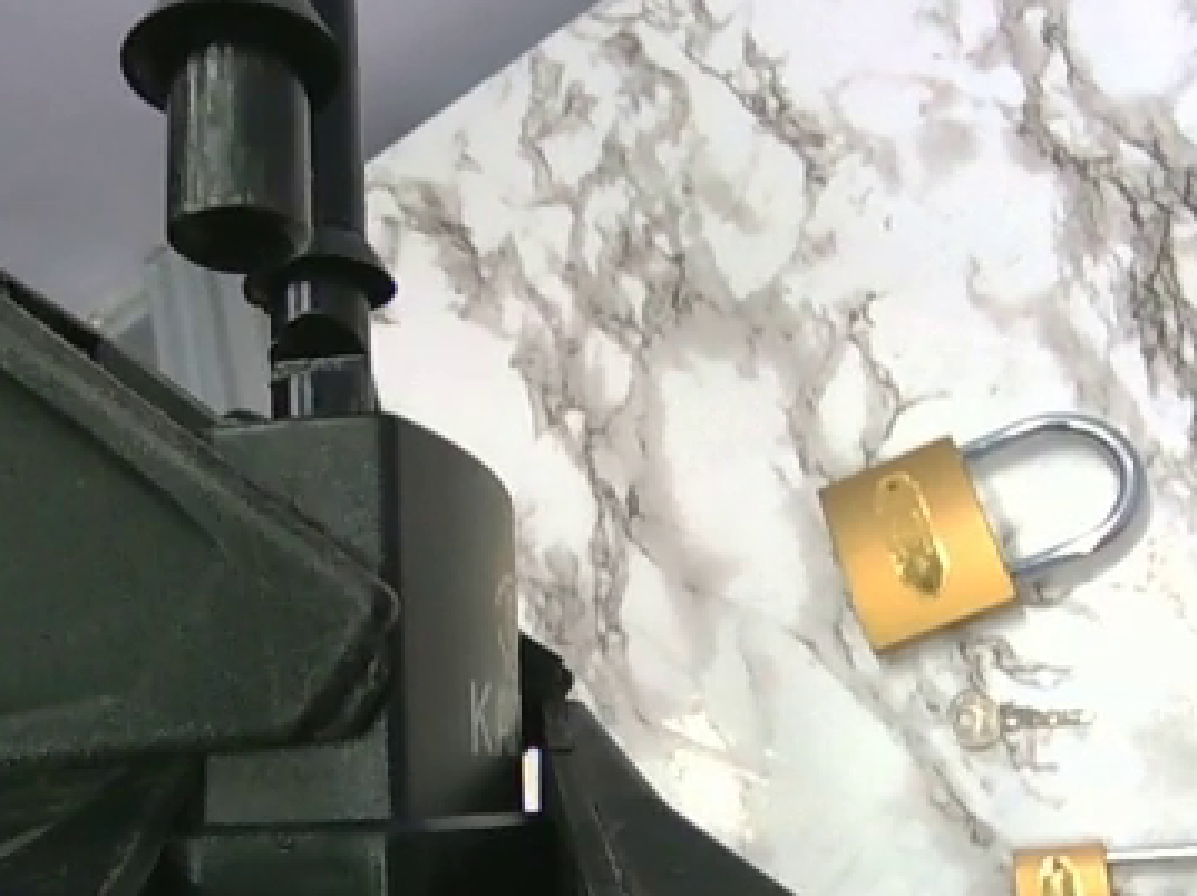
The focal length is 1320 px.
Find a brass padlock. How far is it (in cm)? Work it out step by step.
Position in the image: (917, 546)
Edges: (844, 571), (1141, 459)
Apparent size = √((1141 - 844)² + (571 - 459)²) = 317 px
Physical size ≈ 10.0 cm
Distance from the camera = focal length · physical size / apparent size = 1320 · 10.0 / 317 = 41.6 cm
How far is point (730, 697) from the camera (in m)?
0.481
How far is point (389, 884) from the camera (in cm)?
9.7
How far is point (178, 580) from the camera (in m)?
0.094
